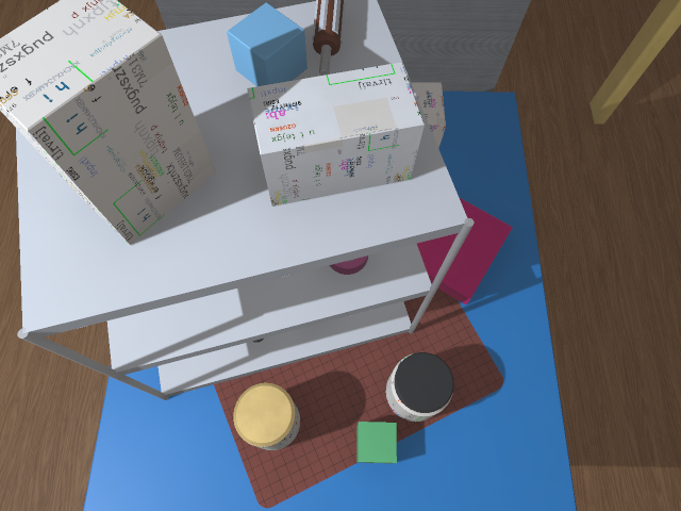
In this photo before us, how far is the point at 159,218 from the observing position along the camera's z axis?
429 millimetres

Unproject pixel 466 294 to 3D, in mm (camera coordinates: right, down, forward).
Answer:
(187, 58, 758)

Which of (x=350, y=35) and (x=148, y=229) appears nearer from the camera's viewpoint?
(x=148, y=229)

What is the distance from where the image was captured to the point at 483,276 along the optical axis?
2.525ft

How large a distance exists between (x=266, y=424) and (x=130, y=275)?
0.281m

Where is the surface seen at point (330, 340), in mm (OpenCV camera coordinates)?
(-15, 123, 741)

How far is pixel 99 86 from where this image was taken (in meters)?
0.298

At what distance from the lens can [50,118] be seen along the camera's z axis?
0.287 metres

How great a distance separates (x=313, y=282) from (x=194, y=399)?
0.915 ft

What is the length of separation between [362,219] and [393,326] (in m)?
0.349

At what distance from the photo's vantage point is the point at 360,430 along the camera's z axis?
0.664m

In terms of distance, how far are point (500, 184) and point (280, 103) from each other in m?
0.579

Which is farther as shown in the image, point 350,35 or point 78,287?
point 350,35

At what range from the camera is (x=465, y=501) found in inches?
26.64

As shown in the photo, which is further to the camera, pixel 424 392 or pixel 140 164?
pixel 424 392

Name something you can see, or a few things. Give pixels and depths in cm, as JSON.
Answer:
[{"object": "can", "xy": [266, 416], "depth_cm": 61.1}, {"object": "box", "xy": [104, 110], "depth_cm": 31.2}, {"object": "jar", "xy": [419, 386], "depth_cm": 63.8}]

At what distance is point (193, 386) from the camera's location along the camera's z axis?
0.713 metres

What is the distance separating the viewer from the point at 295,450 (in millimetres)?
699
